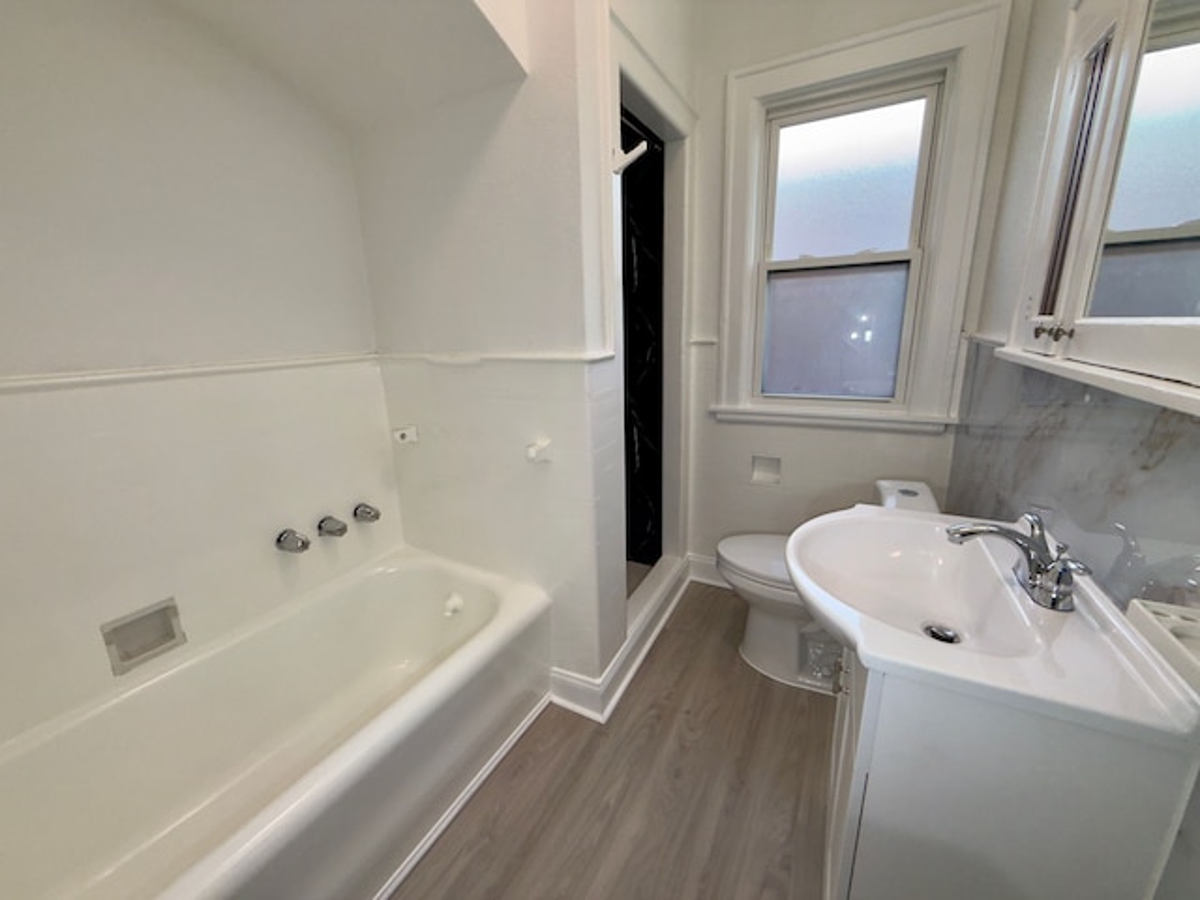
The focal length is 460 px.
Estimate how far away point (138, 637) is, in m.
1.192
